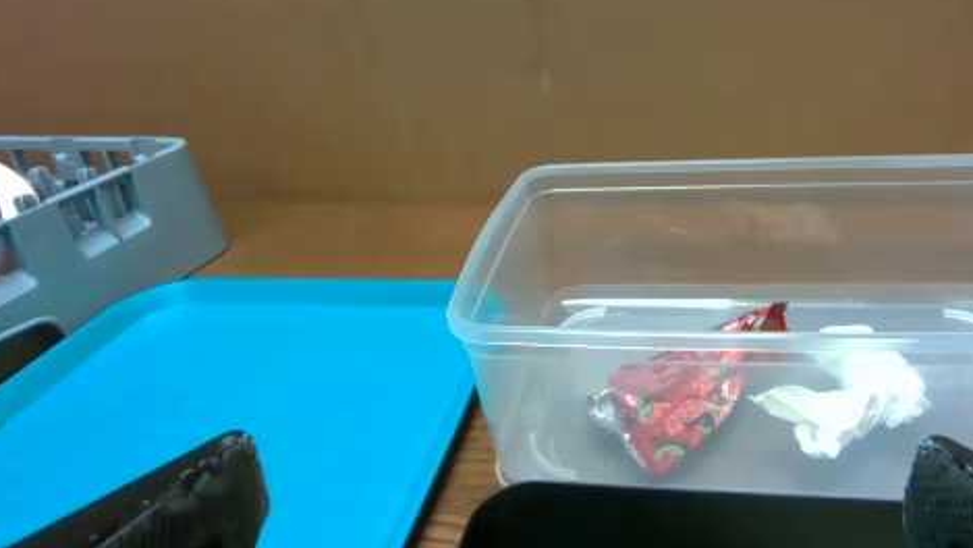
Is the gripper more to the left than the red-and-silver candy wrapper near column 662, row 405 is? Yes.
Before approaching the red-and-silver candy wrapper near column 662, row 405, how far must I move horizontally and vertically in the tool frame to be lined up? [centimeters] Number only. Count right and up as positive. (3.3, -11.5)
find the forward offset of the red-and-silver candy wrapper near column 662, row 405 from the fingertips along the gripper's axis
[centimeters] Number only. 15.3
